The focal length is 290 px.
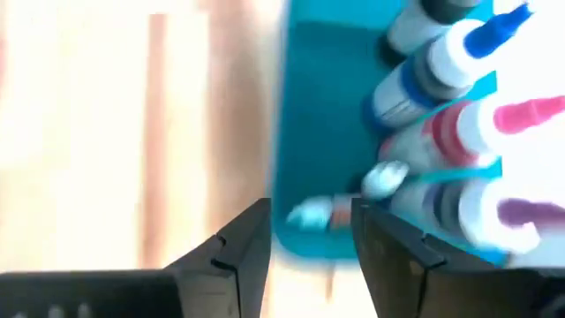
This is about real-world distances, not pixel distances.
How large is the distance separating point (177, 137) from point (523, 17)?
18.9 centimetres

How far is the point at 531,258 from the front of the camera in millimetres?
187

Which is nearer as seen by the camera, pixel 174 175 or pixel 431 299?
pixel 431 299

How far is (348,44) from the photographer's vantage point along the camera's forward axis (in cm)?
22.1

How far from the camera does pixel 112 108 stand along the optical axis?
0.633ft

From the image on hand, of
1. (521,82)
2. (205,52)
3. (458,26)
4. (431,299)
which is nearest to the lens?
(431,299)

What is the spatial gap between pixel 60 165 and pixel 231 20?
0.153m

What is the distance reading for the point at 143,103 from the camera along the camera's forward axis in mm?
196

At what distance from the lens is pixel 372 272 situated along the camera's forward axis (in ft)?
0.281

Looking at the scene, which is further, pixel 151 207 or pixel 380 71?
pixel 380 71

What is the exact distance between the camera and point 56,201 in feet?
0.590

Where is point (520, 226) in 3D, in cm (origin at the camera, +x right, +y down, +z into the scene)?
(8.8, 2.5, 10.8)

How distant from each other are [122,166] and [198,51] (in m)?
0.095

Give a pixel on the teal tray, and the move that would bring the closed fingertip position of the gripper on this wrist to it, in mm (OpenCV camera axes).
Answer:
[319, 132], offset (12, -38, 98)

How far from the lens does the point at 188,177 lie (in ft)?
0.631

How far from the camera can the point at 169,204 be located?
188mm

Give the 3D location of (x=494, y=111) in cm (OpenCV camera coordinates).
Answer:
(8.5, -2.0, 11.7)

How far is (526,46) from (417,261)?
0.277m
